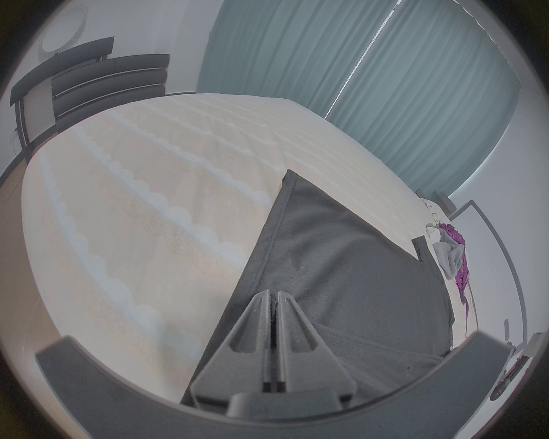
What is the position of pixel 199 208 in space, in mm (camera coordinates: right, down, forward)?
(-70, -10, 132)

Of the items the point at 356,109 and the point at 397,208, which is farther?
the point at 356,109

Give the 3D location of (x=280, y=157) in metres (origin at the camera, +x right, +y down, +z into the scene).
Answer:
(0.012, -0.112, 0.255)

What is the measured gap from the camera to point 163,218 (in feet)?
0.362

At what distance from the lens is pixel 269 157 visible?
239 millimetres

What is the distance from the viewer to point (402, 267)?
0.208m

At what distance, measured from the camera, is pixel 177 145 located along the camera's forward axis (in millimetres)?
173

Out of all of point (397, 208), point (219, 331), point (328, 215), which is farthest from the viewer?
point (397, 208)

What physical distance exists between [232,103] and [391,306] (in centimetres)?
61.4

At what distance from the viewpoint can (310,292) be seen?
117mm

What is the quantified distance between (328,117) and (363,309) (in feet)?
5.258

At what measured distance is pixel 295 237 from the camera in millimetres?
149

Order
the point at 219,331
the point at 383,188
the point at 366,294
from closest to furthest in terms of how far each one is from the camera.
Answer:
the point at 219,331, the point at 366,294, the point at 383,188

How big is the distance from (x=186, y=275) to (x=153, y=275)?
0.99 inches

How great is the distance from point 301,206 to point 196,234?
0.120 meters

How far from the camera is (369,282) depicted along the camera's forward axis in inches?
6.17

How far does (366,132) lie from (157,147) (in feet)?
5.347

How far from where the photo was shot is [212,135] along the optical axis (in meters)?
0.221

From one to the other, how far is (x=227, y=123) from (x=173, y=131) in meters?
0.122

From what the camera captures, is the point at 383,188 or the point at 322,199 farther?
the point at 383,188

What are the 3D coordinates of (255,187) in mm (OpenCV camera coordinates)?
(-23, -40, 181)

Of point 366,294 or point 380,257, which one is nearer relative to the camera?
point 366,294

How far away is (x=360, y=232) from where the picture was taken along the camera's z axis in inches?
8.02
